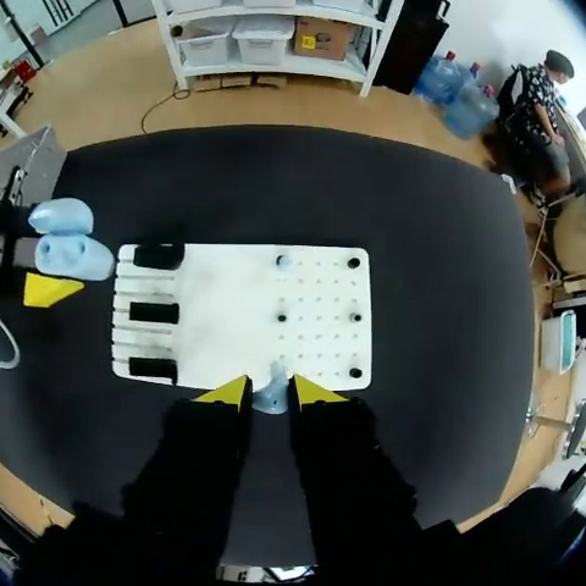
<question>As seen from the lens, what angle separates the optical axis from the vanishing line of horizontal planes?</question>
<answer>About 81°.</answer>
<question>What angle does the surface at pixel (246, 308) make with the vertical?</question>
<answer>About 90°.</answer>
